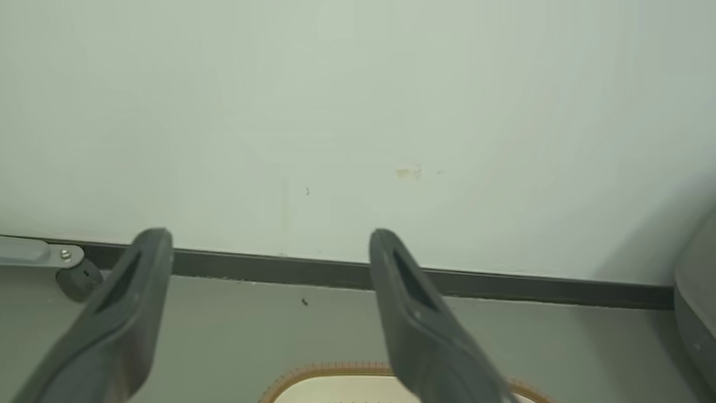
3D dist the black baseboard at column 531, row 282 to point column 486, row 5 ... 16.2in
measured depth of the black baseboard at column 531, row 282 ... 30.2in
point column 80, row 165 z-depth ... 23.0in
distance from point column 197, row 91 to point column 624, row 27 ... 18.3in
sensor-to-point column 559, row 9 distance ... 21.8in
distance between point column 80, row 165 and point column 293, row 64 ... 12.0in
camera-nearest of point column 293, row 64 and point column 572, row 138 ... Point column 293, row 64
